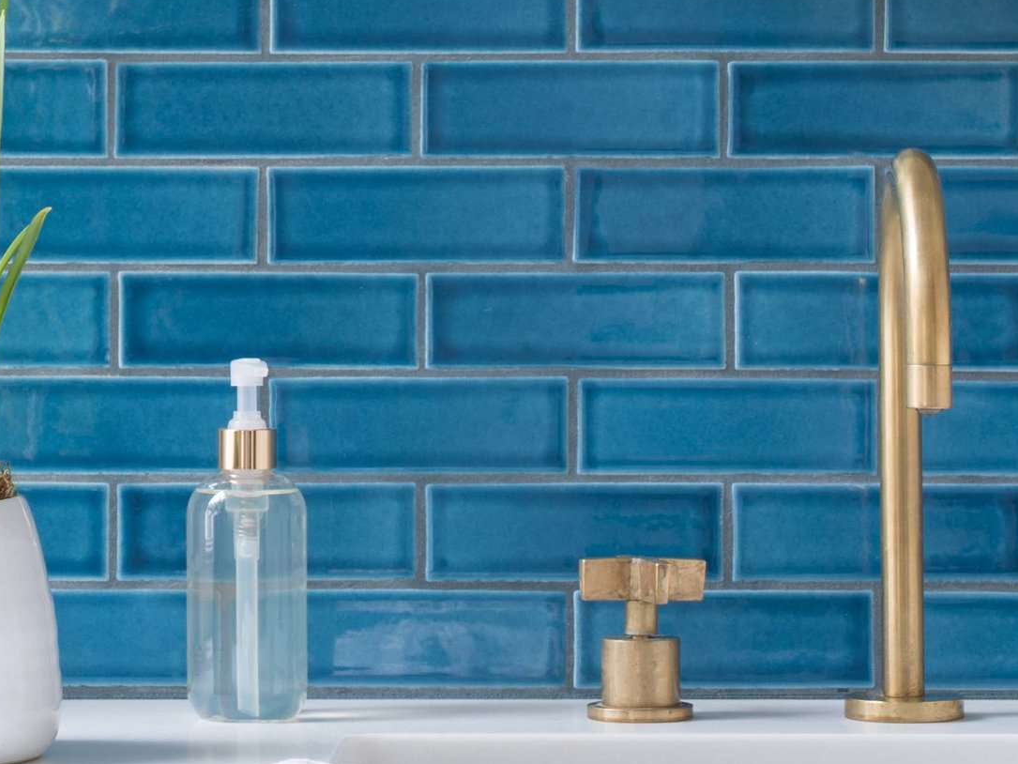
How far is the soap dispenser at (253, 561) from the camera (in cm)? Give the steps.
Opposite edges: (246, 357), (246, 721)
Real size ≈ 21.6 cm
Size in the image = 721 - 357 = 364 px
Focal length ≈ 2470 px
Distance = focal length * real size / size in the image = 2470 * 21.6 / 364 = 146.6 cm
